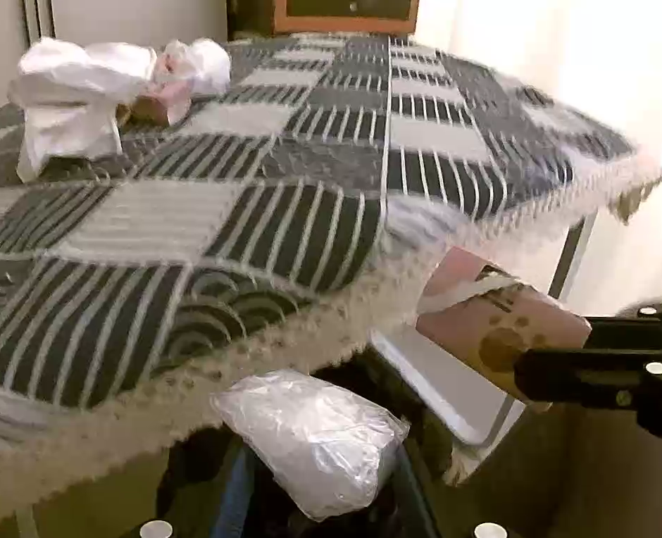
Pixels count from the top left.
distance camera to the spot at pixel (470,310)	0.146 metres
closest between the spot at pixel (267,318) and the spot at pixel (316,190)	The spot at pixel (267,318)
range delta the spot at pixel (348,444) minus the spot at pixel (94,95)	-0.120 metres
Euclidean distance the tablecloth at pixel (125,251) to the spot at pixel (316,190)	0.100 metres
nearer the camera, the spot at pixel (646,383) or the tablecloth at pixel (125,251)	The spot at pixel (646,383)
